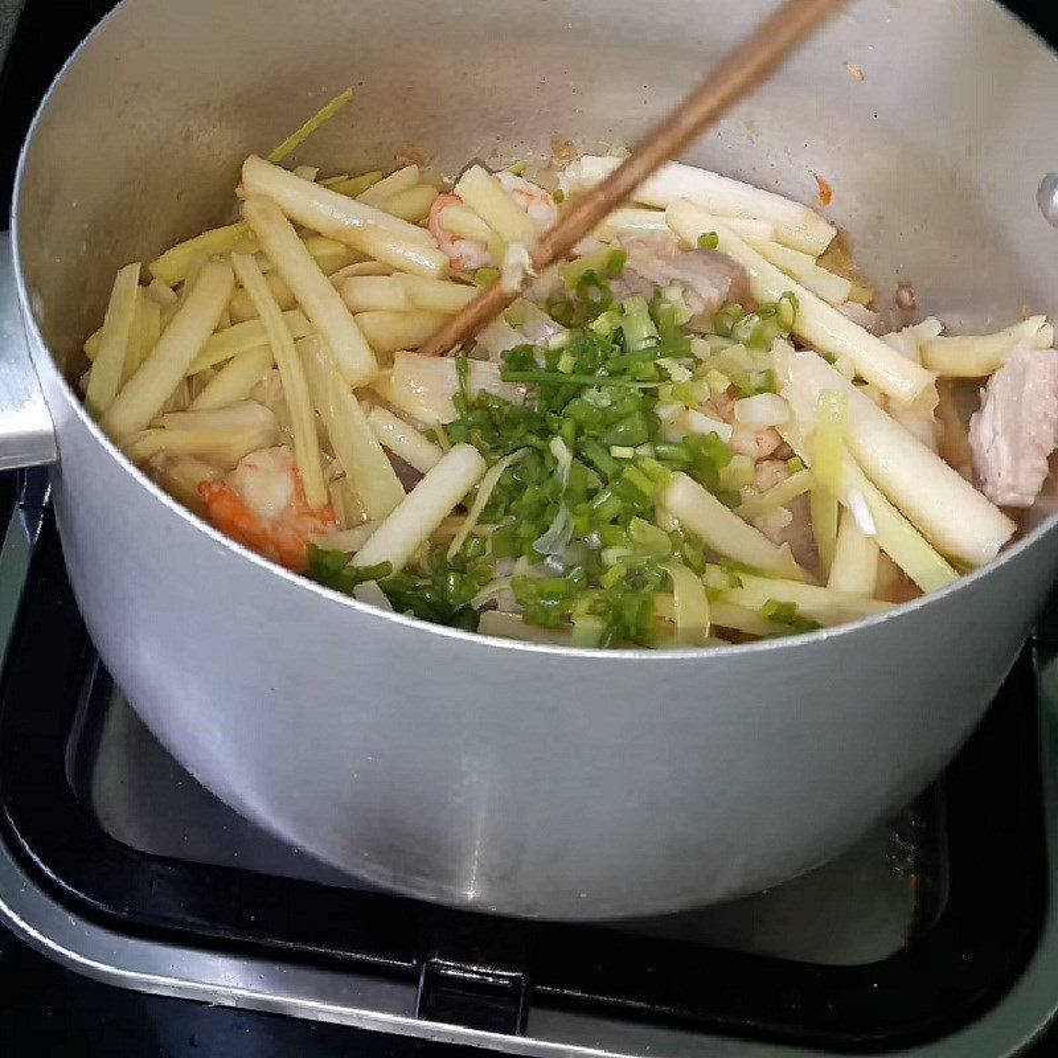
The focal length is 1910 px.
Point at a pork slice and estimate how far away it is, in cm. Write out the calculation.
Location: (684, 269)
Opposite edges: (627, 259), (749, 288)
Apparent size = √((749 - 627)² + (288 - 259)²) = 125 px
Real size ≈ 2.5 cm
Distance = focal length × real size / apparent size = 1910 × 2.5 / 125 = 38.2 cm
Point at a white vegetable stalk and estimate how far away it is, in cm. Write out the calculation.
Location: (713, 197)
Opposite edges: (573, 163), (832, 229)
Apparent size = √((832 - 573)² + (229 - 163)²) = 267 px
Real size ≈ 5.7 cm
Distance = focal length × real size / apparent size = 1910 × 5.7 / 267 = 40.8 cm
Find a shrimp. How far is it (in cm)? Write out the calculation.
Location: (267, 508)
Opposite edges: (226, 476), (308, 540)
Apparent size = √((308 - 226)² + (540 - 476)²) = 104 px
Real size ≈ 1.9 cm
Distance = focal length × real size / apparent size = 1910 × 1.9 / 104 = 34.9 cm
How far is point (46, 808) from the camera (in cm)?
33.4
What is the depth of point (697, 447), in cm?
35.0
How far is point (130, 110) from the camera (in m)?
0.351
